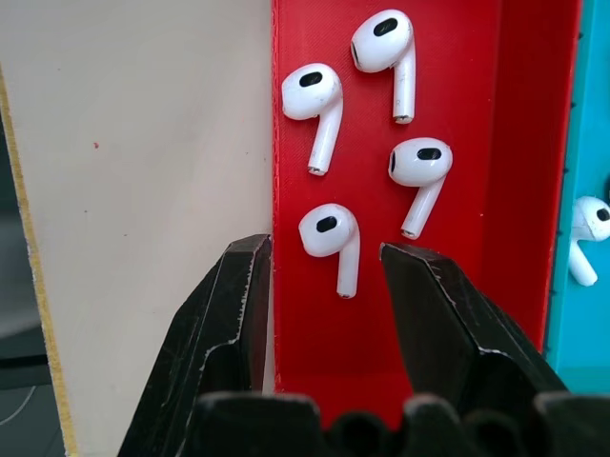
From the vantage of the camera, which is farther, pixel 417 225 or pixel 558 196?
pixel 417 225

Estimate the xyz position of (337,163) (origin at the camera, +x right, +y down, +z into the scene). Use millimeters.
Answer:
(12, -21, 130)

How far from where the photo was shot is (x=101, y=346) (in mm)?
125

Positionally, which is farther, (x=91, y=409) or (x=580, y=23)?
(x=91, y=409)

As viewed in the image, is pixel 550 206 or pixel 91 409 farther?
pixel 91 409

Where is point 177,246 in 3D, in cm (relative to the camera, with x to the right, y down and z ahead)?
(-4.1, 0.7, 12.2)

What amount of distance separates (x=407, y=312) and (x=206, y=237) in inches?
2.66

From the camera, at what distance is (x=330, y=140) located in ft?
0.395

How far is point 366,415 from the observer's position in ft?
0.194

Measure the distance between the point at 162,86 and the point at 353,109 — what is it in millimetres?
61

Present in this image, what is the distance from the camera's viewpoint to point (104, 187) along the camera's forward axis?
0.119m

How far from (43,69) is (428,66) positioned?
0.121 metres

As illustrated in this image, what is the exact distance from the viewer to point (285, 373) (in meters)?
0.120

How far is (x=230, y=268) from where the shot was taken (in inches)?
3.09

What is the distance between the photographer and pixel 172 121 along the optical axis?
11.8 cm

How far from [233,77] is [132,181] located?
0.152 feet

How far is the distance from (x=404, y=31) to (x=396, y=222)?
0.061 m

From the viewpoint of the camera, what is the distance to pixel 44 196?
0.118 meters

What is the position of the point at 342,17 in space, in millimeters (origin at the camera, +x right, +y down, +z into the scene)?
(13, -67, 120)

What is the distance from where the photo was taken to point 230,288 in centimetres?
7.1
